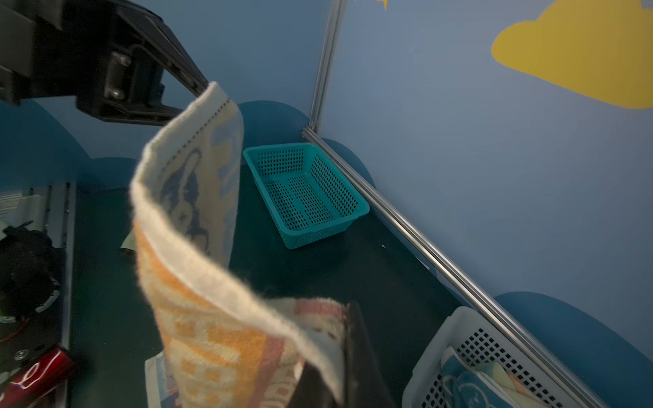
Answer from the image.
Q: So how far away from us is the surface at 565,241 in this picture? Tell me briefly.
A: In this image, the depth of the surface at 565,241 is roughly 0.425 m.
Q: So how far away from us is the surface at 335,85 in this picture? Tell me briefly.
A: In this image, the depth of the surface at 335,85 is roughly 0.829 m.
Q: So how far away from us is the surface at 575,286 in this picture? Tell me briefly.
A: In this image, the depth of the surface at 575,286 is roughly 0.425 m.
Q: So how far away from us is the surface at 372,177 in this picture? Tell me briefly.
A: In this image, the depth of the surface at 372,177 is roughly 0.776 m.
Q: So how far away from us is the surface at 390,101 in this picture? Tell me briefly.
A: In this image, the depth of the surface at 390,101 is roughly 0.662 m.
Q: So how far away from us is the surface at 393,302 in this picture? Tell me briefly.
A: In this image, the depth of the surface at 393,302 is roughly 0.559 m.
